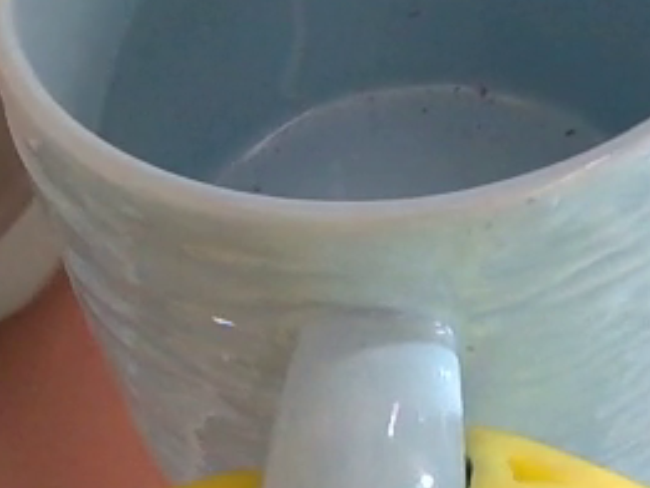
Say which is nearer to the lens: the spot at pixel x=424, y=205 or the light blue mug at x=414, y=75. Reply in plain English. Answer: The spot at pixel x=424, y=205.
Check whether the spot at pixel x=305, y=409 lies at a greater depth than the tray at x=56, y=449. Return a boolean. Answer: False
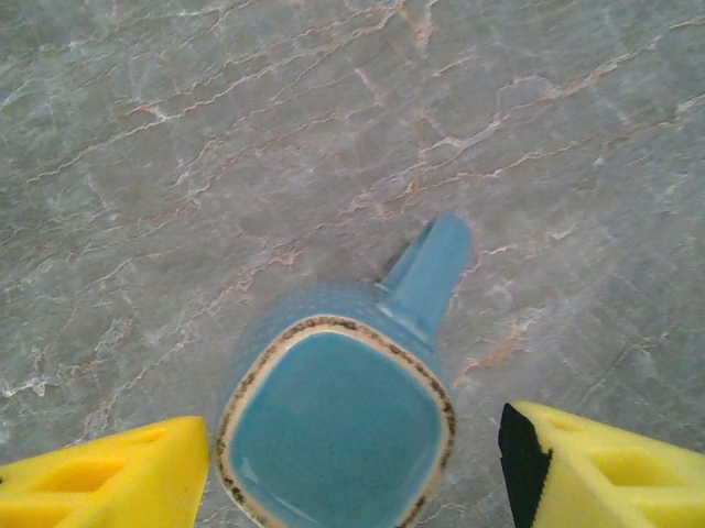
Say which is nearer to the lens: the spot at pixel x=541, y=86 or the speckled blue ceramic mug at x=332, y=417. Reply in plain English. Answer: The speckled blue ceramic mug at x=332, y=417.
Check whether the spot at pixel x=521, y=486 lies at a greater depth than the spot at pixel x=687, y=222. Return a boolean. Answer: False
